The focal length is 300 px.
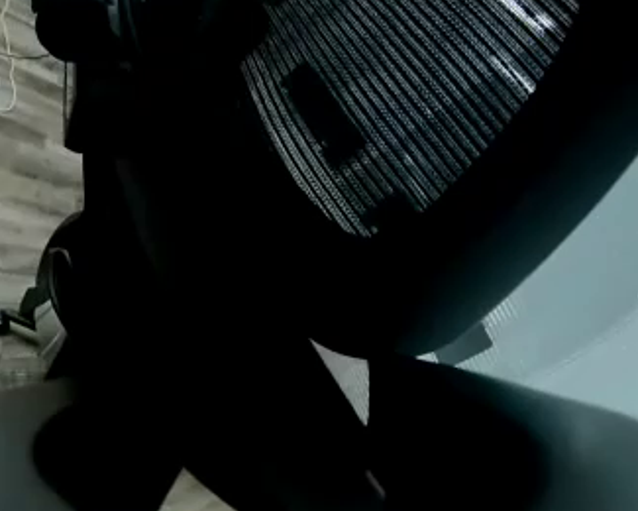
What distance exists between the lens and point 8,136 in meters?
0.783

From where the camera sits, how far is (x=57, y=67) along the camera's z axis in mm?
1130

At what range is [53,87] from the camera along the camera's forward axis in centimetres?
107.4

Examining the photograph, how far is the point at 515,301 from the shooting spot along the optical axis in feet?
4.020

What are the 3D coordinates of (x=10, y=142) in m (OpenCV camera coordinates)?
(-1.273, -0.424, 0.789)

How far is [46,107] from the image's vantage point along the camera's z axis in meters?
1.001

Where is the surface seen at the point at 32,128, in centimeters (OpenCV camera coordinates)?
(-129.6, -53.5, 90.2)

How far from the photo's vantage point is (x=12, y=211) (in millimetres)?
737

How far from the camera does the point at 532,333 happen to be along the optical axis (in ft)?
3.878

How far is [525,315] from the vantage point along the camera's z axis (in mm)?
1203
